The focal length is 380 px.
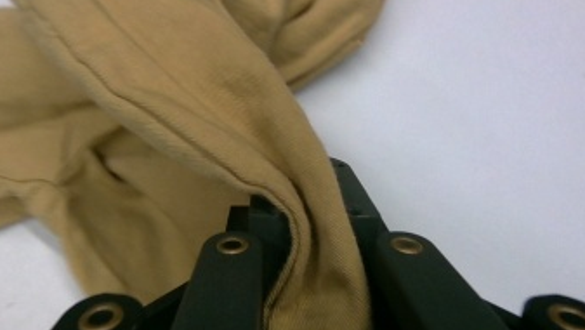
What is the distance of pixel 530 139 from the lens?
0.19 m

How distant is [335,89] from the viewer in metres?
0.18

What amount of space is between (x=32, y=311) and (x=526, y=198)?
20.5 cm

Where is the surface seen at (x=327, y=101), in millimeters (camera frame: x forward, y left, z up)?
(180, -16, 30)

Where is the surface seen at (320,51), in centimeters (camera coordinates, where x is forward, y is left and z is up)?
(17.6, -1.3, 5.3)

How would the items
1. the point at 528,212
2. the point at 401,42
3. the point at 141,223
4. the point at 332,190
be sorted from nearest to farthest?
the point at 332,190
the point at 141,223
the point at 528,212
the point at 401,42

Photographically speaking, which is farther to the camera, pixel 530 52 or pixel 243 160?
pixel 530 52

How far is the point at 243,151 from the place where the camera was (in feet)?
0.28

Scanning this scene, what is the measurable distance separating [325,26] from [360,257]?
0.428 feet

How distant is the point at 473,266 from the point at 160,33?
0.15m

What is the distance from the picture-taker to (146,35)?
9.0cm

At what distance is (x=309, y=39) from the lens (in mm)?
174

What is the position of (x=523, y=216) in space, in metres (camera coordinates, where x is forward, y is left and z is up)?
(0.172, -0.101, -0.022)

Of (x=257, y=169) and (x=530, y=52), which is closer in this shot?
(x=257, y=169)

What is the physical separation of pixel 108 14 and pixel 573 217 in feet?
0.65

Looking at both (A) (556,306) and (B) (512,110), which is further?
(B) (512,110)

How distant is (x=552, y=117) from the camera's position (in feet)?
0.64

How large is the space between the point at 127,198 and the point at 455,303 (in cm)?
11.3

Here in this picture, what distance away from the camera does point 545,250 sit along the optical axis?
0.17 meters

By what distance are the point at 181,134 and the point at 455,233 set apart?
0.423 feet

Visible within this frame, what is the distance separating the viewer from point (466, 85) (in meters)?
0.20

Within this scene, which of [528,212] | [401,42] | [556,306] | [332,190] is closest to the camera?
[556,306]

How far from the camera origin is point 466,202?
17.0cm
